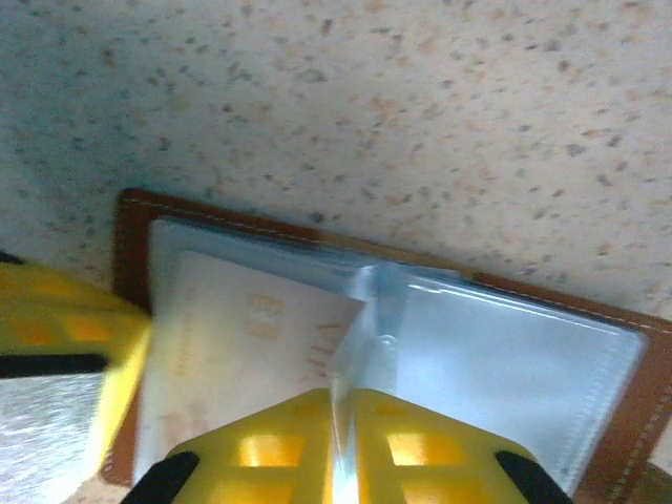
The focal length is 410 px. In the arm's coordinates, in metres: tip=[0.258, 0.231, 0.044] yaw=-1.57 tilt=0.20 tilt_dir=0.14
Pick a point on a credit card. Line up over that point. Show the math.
Credit card: at (243, 335)
Going straight down, the gripper lands at: (344, 377)
Gap right in the picture ≈ -0.028 m
Gap up in the picture ≈ 0.008 m
Picture right, in the arm's axes = (cos(yaw), sin(yaw)) = (cos(-1.57), sin(-1.57)) = (0.001, -1.000)
Picture up, in the arm's axes = (-sin(yaw), cos(yaw)) = (1.000, 0.001)
Move = gap right × picture right + gap up × picture up = -0.028 × (0.001, -1.000) + 0.008 × (1.000, 0.001) = (0.008, 0.028) m
New position = tip + move = (0.258, 0.231) + (0.008, 0.028) = (0.266, 0.259) m
Length of the move = √(0.008² + 0.028²) = 0.029 m
Lined up to begin with (within 0.02 m)? 0.029 ≥ 0.02, so no
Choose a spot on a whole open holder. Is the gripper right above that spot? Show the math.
Whole open holder: at (630, 420)
Going straight down, the gripper lands at: (344, 377)
Gap right in the picture ≈ 0.087 m
Gap up in the picture ≈ -0.025 m
Picture right, in the arm's axes = (cos(yaw), sin(yaw)) = (cos(-1.57), sin(-1.57)) = (0.001, -1.000)
Picture up, in the arm's axes = (-sin(yaw), cos(yaw)) = (1.000, 0.001)
Move = gap right × picture right + gap up × picture up = 0.087 × (0.001, -1.000) + (-0.025) × (1.000, 0.001) = (-0.025, -0.087) m
New position = tip + move = (0.258, 0.231) + (-0.025, -0.087) = (0.233, 0.144) m
Length of the move = √((-0.025)² + (-0.087)²) = 0.091 m
Lined up (within 0.02 m)? 0.091 ≥ 0.02, so no
